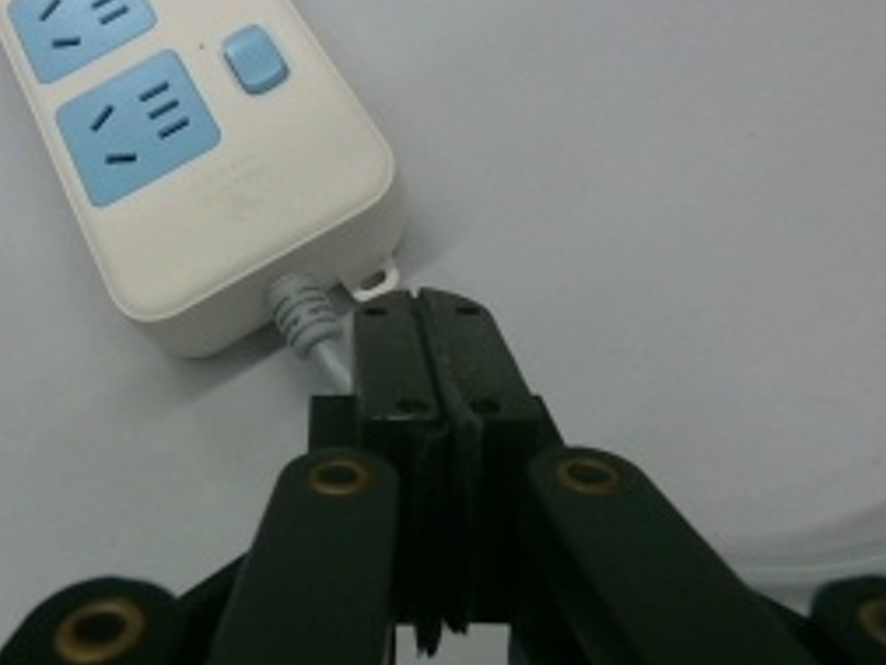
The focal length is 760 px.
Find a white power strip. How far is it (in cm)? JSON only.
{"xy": [222, 155], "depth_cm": 17.5}
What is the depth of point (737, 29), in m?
0.200
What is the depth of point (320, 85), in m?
0.178
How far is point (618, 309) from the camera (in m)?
0.177
